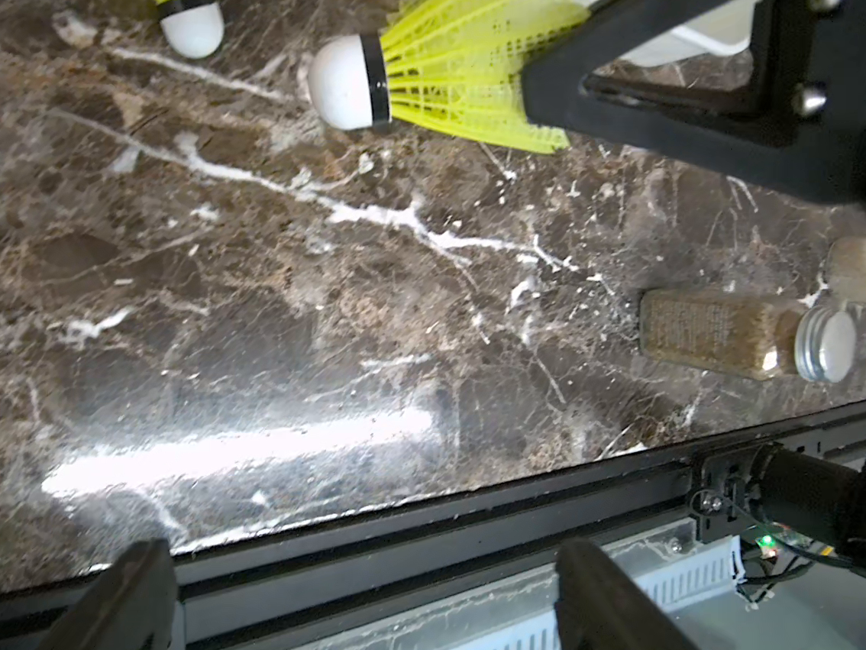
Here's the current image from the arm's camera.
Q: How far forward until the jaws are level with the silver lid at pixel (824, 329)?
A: That'd be 193 millimetres.
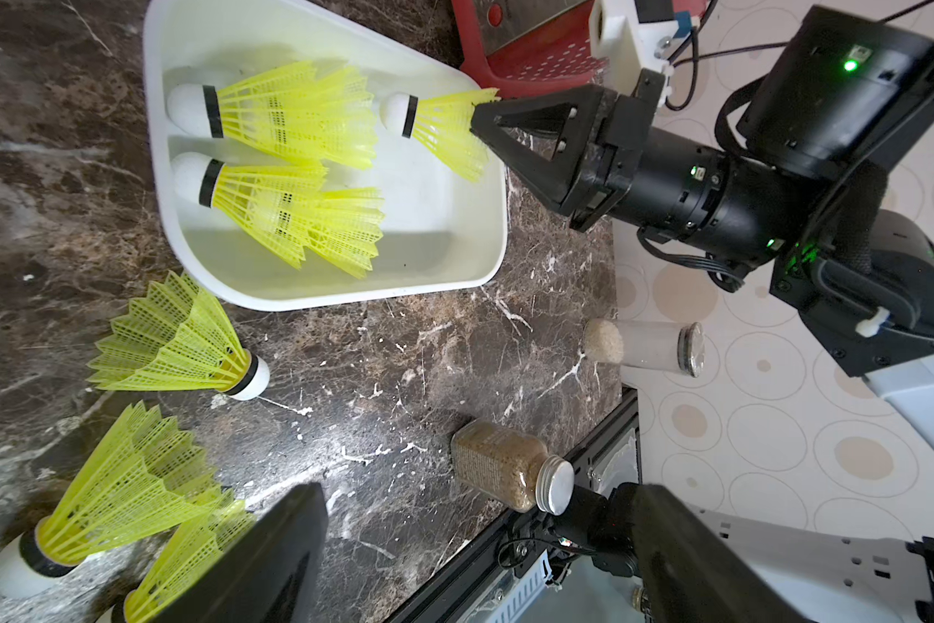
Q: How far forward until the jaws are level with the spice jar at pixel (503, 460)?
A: That'd be 168 millimetres.
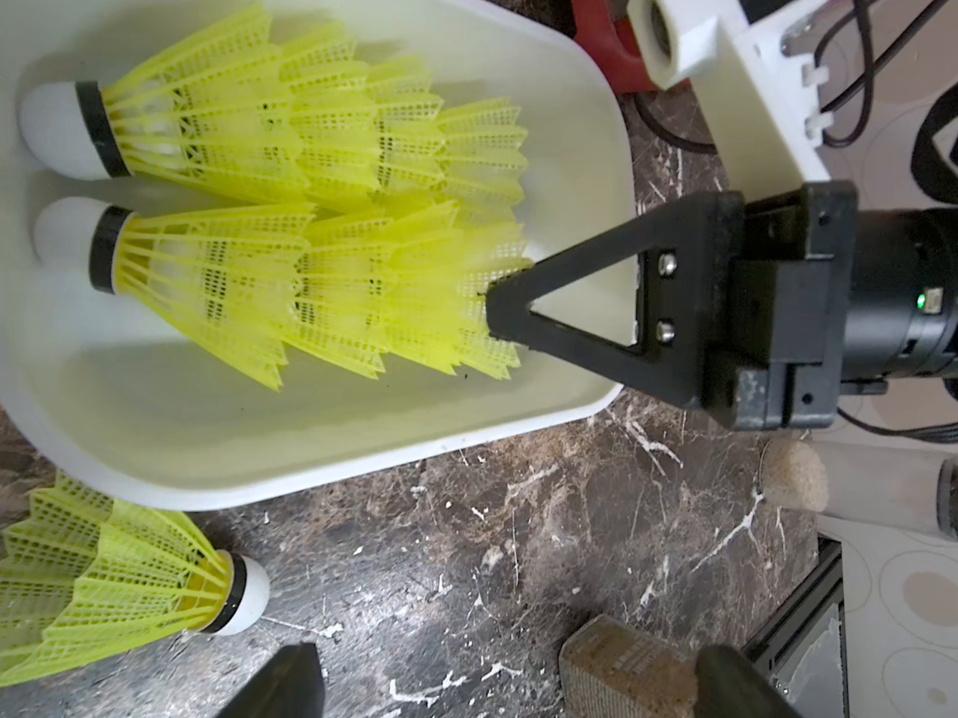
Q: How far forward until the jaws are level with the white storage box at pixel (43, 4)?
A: That'd be 111 millimetres.
